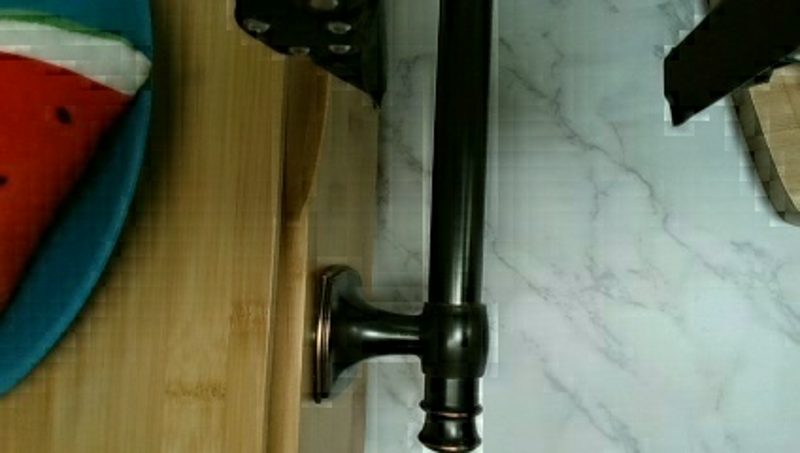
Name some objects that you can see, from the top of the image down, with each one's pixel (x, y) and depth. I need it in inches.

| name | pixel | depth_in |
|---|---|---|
| red watermelon slice toy | [63, 83] | 6.6 |
| blue plate | [68, 265] | 7.6 |
| wooden board | [193, 338] | 7.9 |
| black metal bar handle | [450, 338] | 8.7 |

